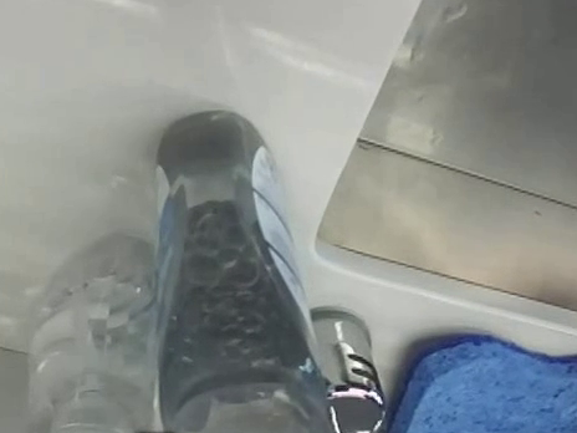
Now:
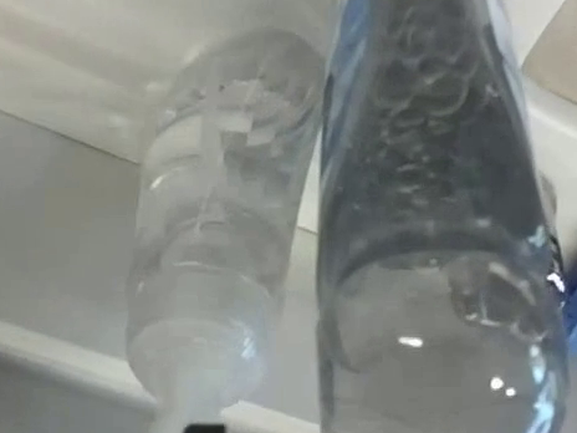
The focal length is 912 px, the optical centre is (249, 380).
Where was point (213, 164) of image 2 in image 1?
[85, 345]
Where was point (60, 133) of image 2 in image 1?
out of view
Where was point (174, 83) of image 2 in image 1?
[48, 286]
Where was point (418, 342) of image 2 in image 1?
out of view
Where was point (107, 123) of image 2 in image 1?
out of view
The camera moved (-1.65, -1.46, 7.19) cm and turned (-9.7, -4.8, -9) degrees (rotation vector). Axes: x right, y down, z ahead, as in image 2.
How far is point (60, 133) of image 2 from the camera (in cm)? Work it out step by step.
Same point in image 1: out of view, so can't triangulate
Depth by eye ≈ 36.3 cm
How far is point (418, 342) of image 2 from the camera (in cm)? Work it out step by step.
Same point in image 1: out of view, so can't triangulate
Depth by eye ≈ 18.4 cm
